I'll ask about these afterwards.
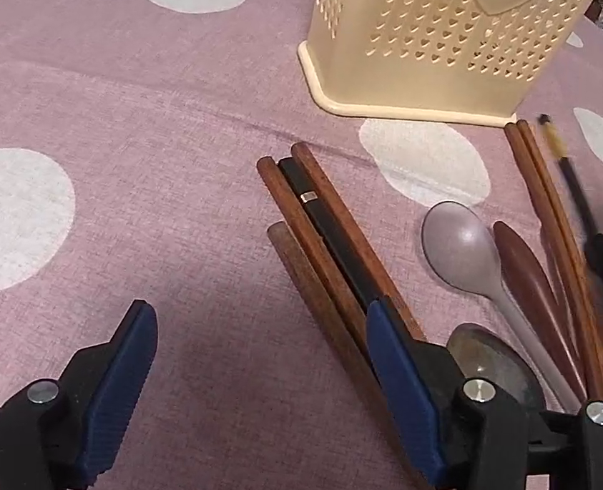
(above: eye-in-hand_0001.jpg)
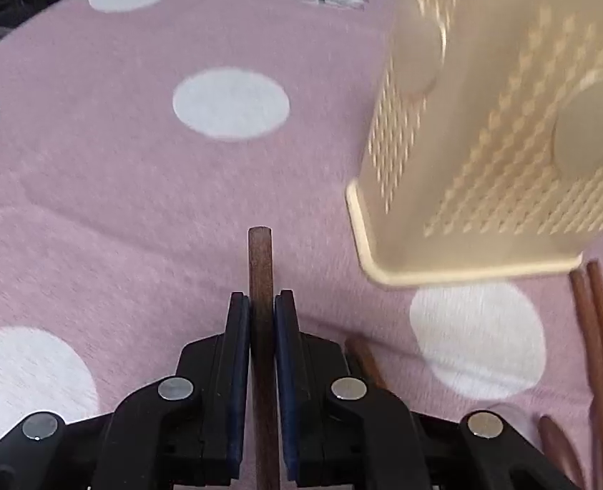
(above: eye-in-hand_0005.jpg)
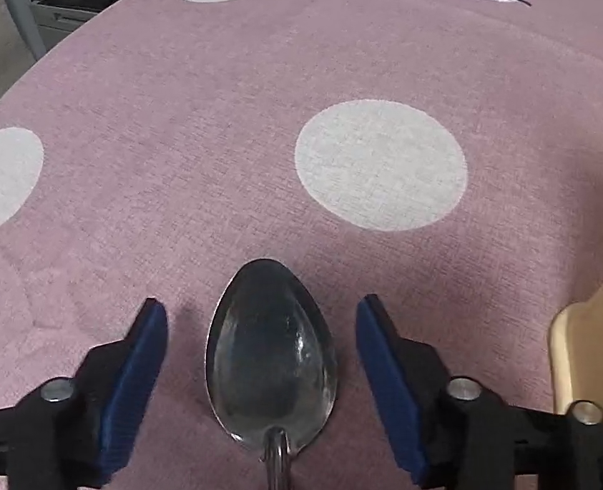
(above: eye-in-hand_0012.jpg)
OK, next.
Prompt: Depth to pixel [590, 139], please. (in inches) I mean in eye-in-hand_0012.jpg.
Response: 6.8 in.

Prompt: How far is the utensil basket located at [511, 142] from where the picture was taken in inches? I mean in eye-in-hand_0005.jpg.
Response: 4.8 in.

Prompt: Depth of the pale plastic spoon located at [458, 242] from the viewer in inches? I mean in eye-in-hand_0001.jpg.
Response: 6.6 in.

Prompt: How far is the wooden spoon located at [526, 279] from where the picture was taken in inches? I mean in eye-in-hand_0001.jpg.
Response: 6.5 in.

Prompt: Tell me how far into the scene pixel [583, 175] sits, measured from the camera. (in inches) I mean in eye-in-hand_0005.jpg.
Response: 5.6 in.

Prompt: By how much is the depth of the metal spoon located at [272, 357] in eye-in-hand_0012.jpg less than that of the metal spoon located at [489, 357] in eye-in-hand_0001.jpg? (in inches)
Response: 1.4 in.

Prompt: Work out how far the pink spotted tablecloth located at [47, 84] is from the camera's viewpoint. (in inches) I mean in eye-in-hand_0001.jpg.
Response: 7.0 in.

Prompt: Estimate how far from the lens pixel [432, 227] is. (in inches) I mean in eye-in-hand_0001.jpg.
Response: 6.7 in.

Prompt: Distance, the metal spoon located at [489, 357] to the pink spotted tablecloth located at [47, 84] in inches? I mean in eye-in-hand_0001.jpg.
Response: 9.0 in.

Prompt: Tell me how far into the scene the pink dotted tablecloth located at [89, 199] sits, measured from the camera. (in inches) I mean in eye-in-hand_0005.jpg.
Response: 7.6 in.

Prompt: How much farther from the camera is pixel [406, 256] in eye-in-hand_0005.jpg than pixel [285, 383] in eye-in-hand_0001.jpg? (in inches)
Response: 1.7 in.

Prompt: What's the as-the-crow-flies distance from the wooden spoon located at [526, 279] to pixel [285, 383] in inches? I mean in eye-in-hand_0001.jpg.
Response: 4.2 in.

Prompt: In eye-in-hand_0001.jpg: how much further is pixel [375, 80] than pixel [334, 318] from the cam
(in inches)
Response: 1.9 in.

